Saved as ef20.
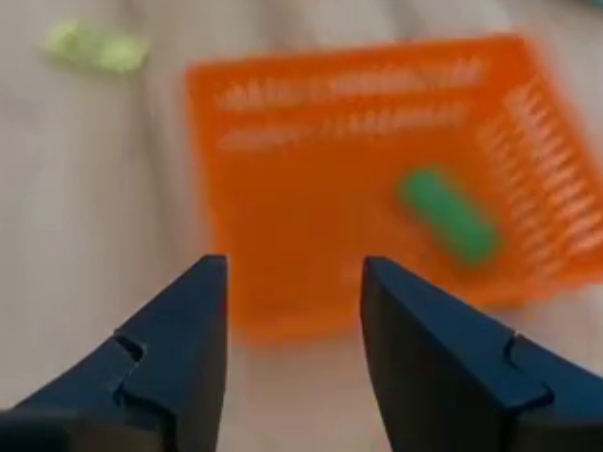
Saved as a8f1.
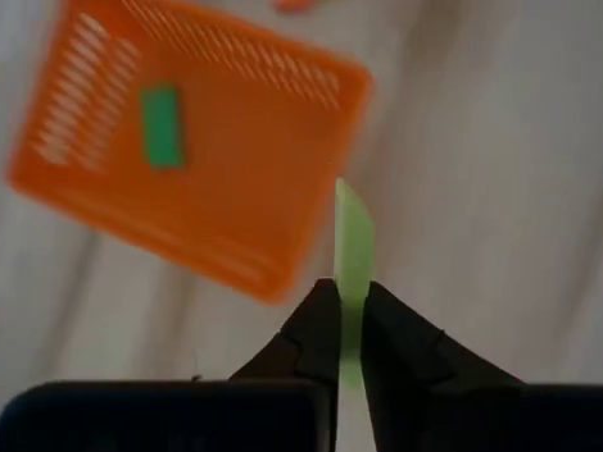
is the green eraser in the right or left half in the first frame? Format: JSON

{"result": "right"}

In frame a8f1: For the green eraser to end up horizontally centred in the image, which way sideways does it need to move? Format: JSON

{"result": "right"}

